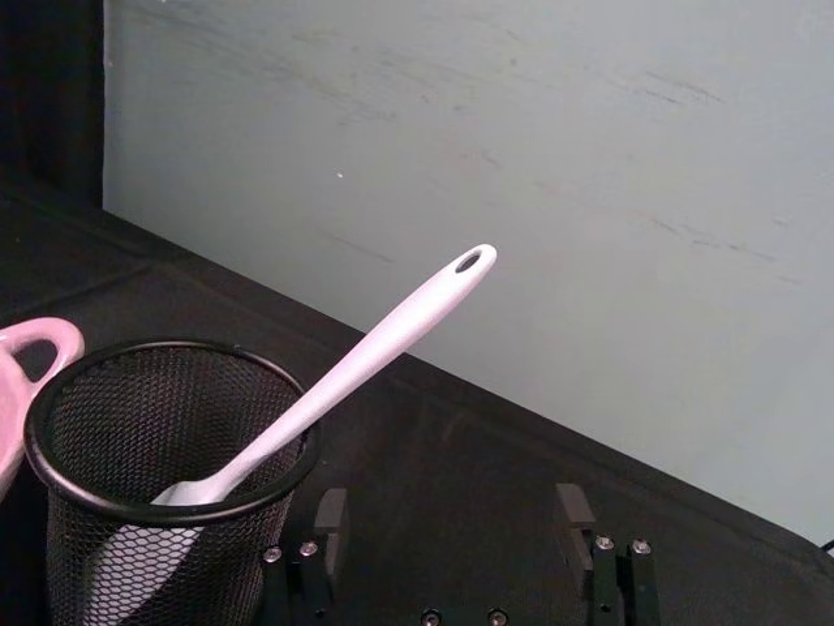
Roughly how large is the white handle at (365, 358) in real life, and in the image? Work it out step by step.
Physical size ~ 12.1 cm
Edges: (222, 482), (494, 248)
Apparent size = sqrt((494 - 222)**2 + (482 - 248)**2) = 359 px
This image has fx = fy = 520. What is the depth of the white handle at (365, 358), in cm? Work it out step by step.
Depth = focal length * physical size / apparent size = 520 * 12.1 / 359 = 17.5 cm
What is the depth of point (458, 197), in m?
0.693
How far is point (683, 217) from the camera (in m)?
0.620
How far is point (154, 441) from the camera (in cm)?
21.0
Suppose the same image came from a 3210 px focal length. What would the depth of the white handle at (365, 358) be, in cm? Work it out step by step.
Depth = focal length * physical size / apparent size = 3210 * 12.1 / 359 = 108.2 cm
